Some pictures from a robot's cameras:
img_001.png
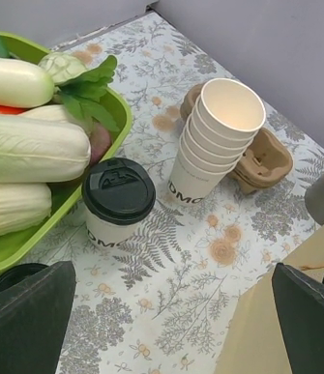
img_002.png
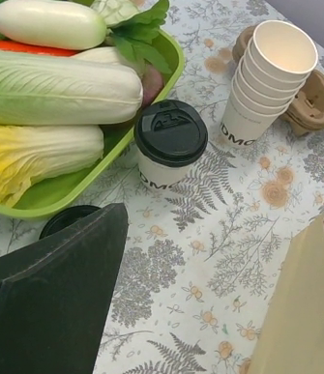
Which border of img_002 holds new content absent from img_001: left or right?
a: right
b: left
b
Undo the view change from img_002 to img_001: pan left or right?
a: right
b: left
b
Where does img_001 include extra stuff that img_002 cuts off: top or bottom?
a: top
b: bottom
a
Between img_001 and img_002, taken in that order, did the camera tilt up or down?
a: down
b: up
a
